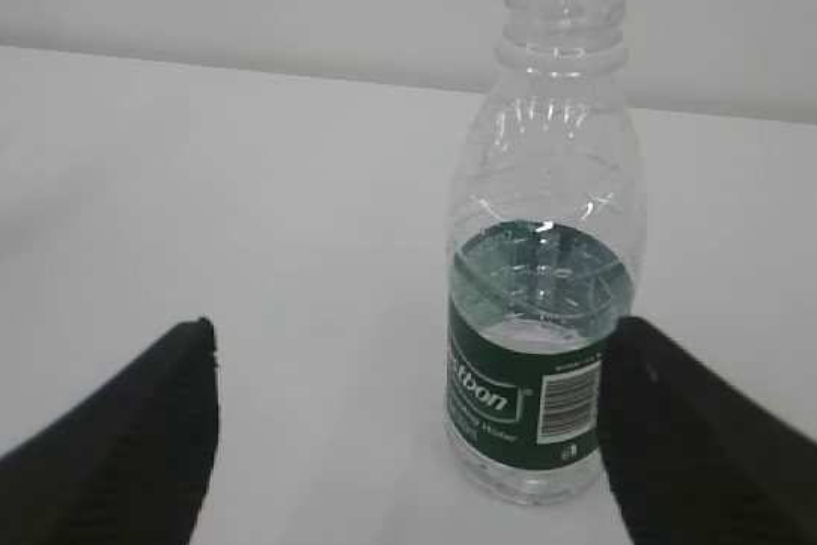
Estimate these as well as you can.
### For the hand to aim right at the green label at (x=536, y=396), up or down according to its camera?
Down

### hmm, the green label at (x=536, y=396)... left of my hand or right?
Right

### Is the bottle at (x=545, y=264) sitting left or right of the fingertips?
Right

